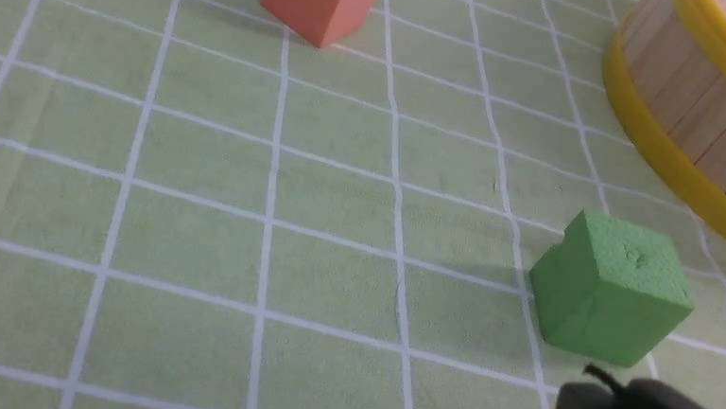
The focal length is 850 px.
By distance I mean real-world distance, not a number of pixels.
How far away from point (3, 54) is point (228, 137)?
0.263 feet

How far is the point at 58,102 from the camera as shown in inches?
10.78

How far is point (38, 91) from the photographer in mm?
273

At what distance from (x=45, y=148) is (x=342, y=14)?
14.7 centimetres

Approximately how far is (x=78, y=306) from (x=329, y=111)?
0.14 m

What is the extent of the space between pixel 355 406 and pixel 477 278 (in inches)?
3.17

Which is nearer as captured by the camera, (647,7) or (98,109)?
(98,109)

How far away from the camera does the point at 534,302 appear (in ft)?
1.01

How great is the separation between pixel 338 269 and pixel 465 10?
0.21 m

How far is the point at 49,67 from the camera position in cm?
28.4

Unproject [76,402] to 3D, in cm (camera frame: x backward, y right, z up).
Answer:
(-20.4, -7.1, -4.9)

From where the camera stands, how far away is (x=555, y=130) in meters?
0.40

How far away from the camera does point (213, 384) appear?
8.85 inches

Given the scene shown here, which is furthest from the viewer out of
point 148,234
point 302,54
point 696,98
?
point 696,98

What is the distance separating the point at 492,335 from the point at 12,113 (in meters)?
0.17

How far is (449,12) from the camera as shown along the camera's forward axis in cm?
43.2

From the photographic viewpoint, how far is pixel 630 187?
386 millimetres

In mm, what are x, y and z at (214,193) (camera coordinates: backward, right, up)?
(-275, -48, 4)

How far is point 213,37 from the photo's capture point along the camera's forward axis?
33.5 centimetres

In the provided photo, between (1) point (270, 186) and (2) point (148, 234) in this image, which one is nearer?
(2) point (148, 234)

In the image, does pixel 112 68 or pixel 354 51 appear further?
pixel 354 51

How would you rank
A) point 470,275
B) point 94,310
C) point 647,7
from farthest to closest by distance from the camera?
point 647,7 > point 470,275 > point 94,310

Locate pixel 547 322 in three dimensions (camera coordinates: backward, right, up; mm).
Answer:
(-297, 62, -40)
